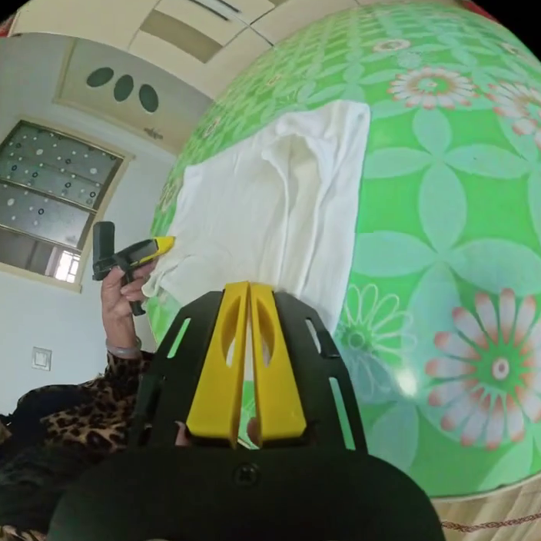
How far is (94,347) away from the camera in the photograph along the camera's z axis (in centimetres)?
137.0

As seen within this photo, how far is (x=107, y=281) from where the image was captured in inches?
11.33

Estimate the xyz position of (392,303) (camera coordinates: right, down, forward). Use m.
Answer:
(0.072, 0.016, 0.116)

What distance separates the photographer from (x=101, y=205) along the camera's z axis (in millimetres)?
1626

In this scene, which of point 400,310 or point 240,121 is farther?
point 240,121

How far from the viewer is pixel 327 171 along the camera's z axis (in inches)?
7.04

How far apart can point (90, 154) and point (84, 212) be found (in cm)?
63.6

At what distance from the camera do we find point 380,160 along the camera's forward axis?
152 millimetres

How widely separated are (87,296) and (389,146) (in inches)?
83.04

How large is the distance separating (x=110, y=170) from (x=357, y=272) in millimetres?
2491

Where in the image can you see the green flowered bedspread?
(481, 245)

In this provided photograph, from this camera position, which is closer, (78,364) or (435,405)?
(435,405)

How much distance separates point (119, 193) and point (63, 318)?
1.263m

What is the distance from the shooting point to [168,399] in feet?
0.187

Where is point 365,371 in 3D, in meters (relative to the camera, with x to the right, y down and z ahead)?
(0.057, 0.056, 0.110)

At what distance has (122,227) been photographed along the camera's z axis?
1.744 metres

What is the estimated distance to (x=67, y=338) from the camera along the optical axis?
3.975 feet
